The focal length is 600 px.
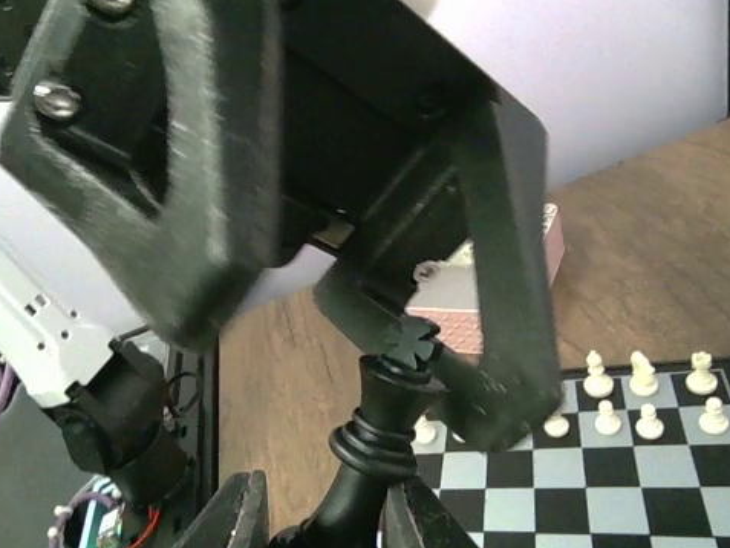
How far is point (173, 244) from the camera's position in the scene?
6.4 centimetres

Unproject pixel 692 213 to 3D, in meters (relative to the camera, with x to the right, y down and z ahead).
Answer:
(0.321, -0.059, 0.613)

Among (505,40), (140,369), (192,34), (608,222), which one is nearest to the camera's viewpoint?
(192,34)

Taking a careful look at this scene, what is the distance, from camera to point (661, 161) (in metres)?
0.712

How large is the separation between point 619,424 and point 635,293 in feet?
0.558

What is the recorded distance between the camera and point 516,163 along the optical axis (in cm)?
12.1

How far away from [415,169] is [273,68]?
0.250ft

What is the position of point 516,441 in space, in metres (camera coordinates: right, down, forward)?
(0.023, 0.026, 0.093)

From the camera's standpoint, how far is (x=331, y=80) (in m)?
0.131

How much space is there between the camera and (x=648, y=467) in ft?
1.270

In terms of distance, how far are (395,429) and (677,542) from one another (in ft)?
1.104

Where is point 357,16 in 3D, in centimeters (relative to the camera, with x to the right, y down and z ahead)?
(-0.2, -5.2, 12.2)

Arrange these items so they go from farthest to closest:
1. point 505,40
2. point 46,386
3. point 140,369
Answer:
point 505,40 → point 140,369 → point 46,386

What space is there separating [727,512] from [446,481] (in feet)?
0.545

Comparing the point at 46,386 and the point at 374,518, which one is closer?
the point at 374,518

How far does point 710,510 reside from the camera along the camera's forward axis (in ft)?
1.160

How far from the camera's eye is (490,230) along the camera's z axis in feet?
0.371

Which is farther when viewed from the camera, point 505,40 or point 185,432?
point 505,40

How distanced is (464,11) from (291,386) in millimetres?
455

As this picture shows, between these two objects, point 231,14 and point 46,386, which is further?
point 46,386

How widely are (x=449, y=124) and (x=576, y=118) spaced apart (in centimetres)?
70.1

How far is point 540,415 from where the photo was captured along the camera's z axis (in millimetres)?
91

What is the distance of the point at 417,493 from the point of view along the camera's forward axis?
83 millimetres
